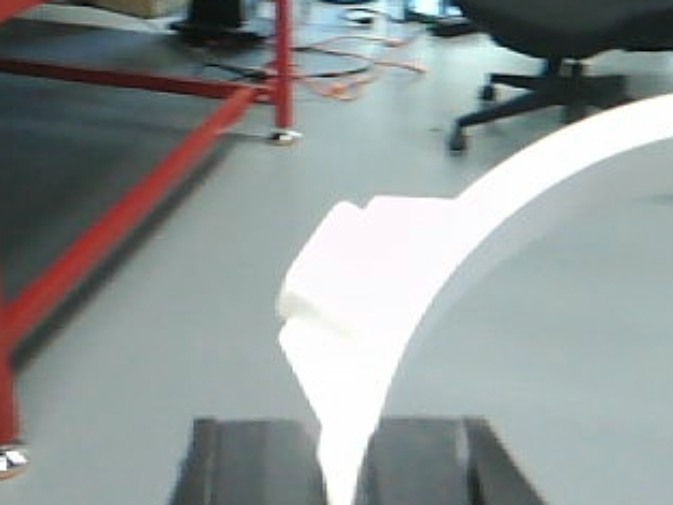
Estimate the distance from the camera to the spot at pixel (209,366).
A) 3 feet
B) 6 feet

B

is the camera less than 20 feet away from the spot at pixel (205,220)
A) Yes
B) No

A

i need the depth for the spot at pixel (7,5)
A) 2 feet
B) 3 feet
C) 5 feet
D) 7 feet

C

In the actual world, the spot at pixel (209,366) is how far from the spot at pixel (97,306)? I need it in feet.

1 foot

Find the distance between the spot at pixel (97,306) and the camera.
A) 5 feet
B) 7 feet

B

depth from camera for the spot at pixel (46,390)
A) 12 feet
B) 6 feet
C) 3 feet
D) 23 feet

B

